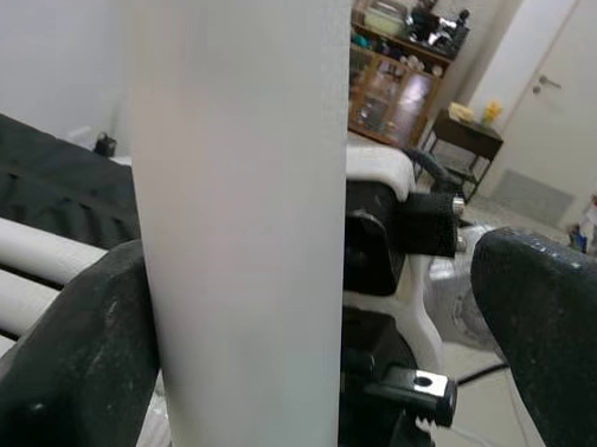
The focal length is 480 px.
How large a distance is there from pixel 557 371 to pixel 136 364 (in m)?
0.064

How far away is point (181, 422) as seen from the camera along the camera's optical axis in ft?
0.290

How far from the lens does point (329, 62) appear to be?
6.8 cm

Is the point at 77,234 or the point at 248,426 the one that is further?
the point at 77,234

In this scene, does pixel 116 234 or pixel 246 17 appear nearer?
pixel 246 17

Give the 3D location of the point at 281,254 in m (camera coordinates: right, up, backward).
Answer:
(-0.003, -0.005, -0.074)

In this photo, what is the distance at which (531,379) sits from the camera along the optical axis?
0.269 ft

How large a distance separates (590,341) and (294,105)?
0.171 feet

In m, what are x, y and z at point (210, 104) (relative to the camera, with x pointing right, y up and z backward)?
(-0.012, 0.016, -0.065)

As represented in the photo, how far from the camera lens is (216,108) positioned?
0.065 m

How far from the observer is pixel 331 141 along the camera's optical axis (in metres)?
0.073

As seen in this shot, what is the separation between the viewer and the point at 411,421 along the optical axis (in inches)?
6.06

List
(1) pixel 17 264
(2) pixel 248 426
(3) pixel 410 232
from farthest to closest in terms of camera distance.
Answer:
(1) pixel 17 264, (3) pixel 410 232, (2) pixel 248 426

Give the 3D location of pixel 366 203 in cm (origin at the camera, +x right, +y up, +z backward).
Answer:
(1.9, 0.6, -13.9)

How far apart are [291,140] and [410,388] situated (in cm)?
10.7

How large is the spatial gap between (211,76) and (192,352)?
0.045 m

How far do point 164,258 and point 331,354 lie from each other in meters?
0.034

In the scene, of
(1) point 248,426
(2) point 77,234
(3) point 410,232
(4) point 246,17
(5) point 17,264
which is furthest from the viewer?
(2) point 77,234

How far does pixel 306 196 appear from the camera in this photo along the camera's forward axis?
73mm

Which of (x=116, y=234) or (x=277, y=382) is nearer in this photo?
(x=277, y=382)

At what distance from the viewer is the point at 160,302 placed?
0.078m

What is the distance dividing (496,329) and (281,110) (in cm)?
6.2

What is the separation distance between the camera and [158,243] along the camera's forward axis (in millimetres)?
76
